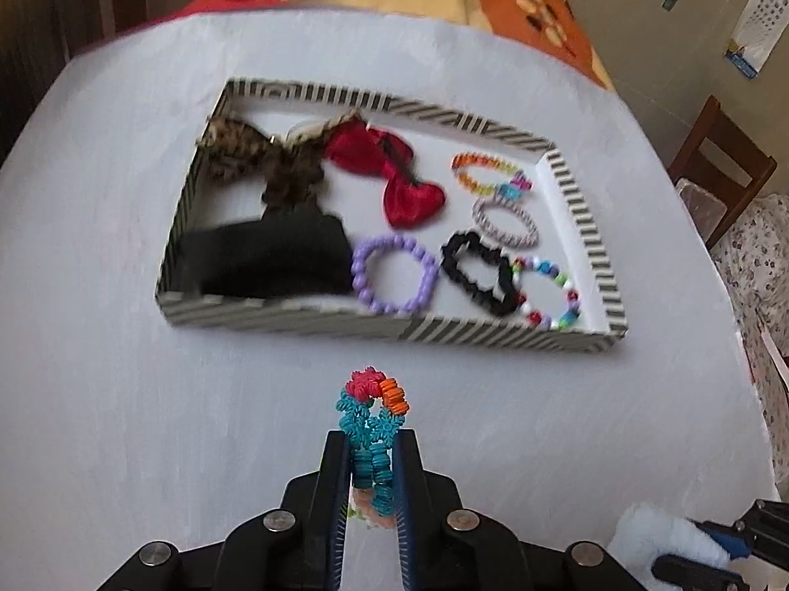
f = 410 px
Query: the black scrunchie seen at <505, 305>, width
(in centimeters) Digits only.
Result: 6.9
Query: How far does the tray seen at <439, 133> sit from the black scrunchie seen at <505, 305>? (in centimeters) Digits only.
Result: 19.3
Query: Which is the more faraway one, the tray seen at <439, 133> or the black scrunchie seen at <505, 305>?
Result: tray
